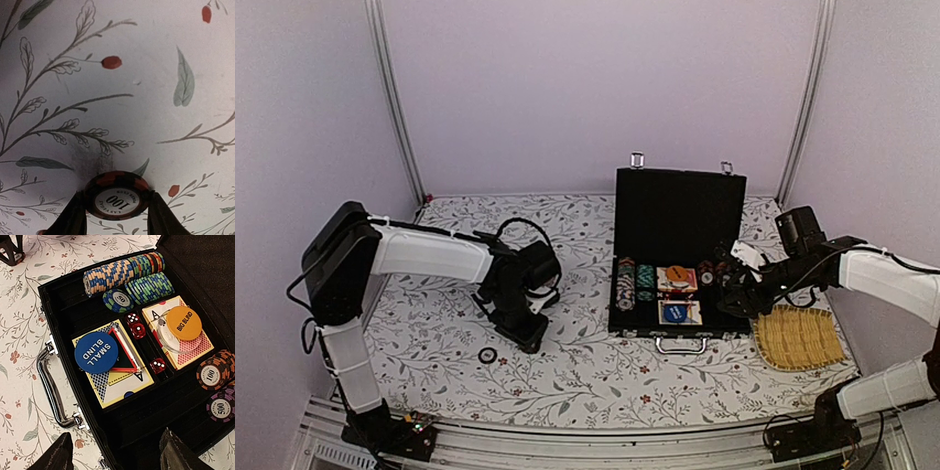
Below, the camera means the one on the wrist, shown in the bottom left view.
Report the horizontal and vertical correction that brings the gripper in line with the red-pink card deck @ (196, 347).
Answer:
Shift 4.0 in right and 0.4 in up.
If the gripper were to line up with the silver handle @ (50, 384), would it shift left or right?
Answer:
Going by the photo, left.
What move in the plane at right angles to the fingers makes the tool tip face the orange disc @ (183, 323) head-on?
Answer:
3.3 in right and 1.5 in up, then it's aligned.
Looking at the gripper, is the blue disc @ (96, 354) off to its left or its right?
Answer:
left
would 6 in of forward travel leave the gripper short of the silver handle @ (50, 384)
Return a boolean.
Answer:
false
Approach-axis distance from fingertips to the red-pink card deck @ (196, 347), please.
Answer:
Around 4.7 in to go.
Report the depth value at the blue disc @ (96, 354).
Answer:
Around 7.1 in.
